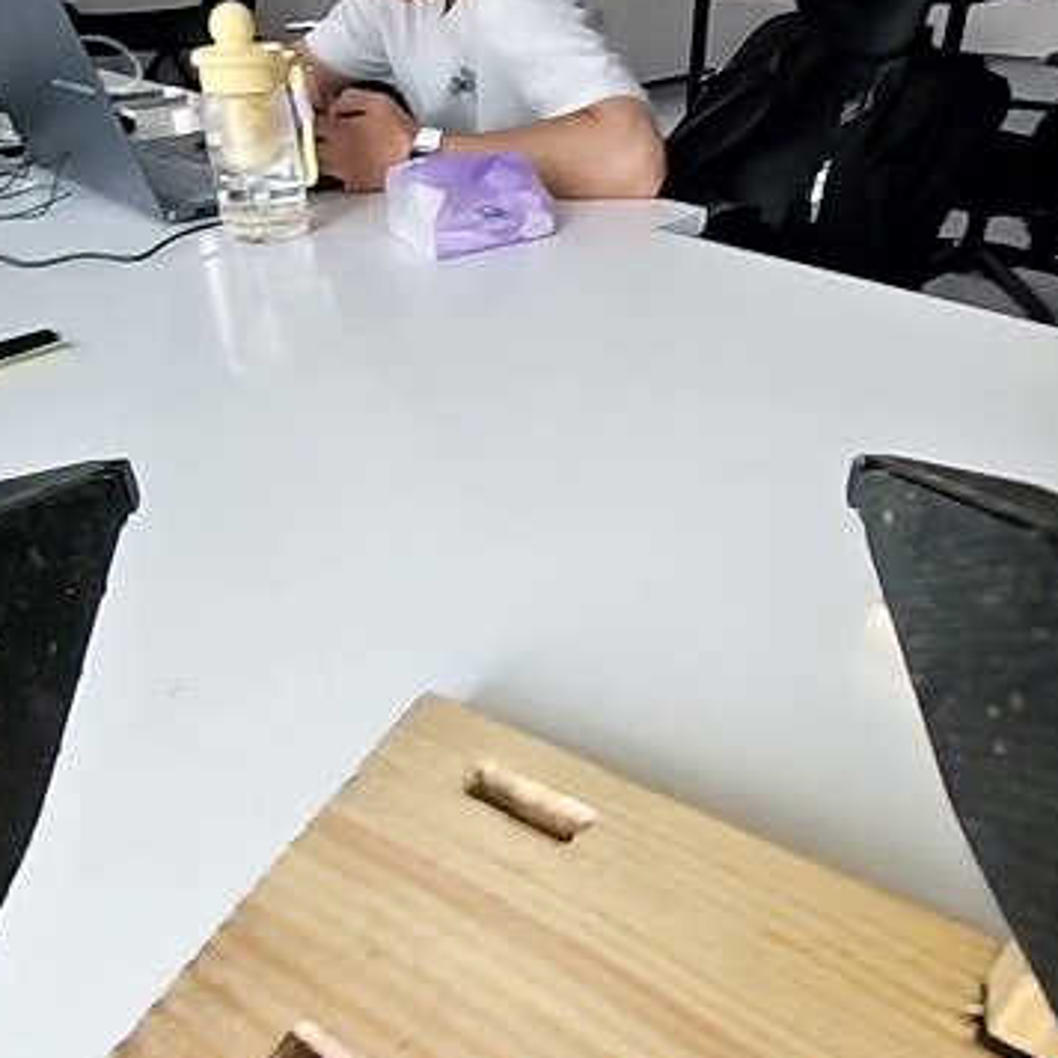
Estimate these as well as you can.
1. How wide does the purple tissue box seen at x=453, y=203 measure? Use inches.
Approximately 3.2 inches.
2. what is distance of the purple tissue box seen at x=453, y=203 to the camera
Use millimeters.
Approximately 728 millimeters.
